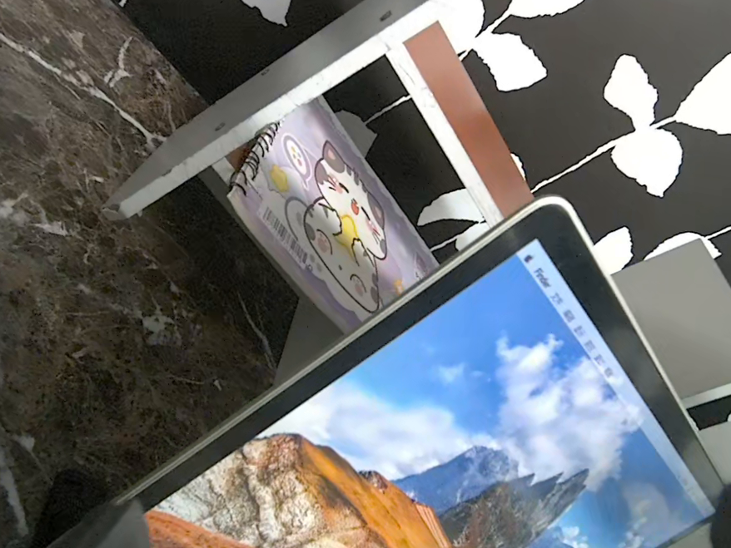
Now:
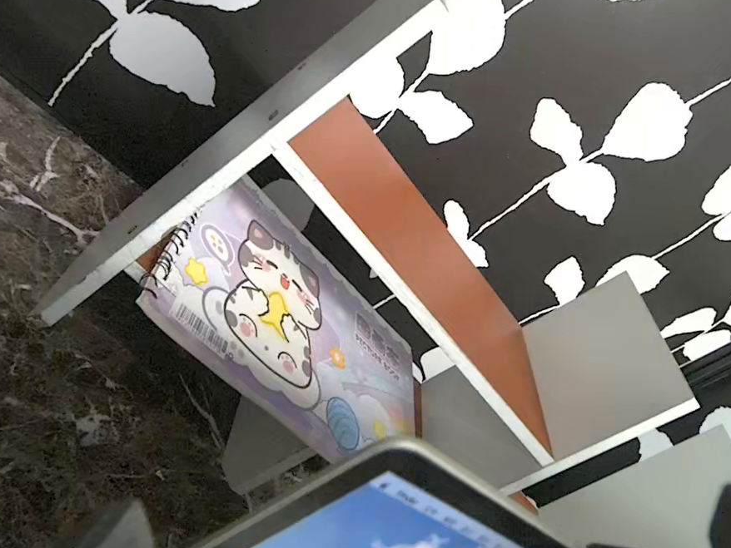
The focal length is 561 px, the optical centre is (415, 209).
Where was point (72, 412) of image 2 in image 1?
[139, 309]
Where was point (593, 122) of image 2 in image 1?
[670, 86]
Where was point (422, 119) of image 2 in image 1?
[495, 63]
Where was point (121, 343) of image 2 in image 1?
[185, 250]
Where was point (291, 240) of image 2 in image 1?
[360, 168]
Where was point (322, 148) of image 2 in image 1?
[427, 60]
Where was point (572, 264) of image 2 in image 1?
[623, 235]
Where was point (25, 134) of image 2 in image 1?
[100, 28]
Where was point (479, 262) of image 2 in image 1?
hidden
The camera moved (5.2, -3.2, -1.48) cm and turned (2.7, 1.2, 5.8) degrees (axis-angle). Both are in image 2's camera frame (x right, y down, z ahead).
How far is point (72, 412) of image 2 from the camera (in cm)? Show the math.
In image 1: (139, 309)
Lens distortion: small, but non-square pixels can throw off triangulation
Estimated depth ≈ 39.7 cm
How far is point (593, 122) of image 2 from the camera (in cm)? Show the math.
In image 1: (670, 86)
Lens distortion: small, but non-square pixels can throw off triangulation
Estimated depth ≈ 64.0 cm
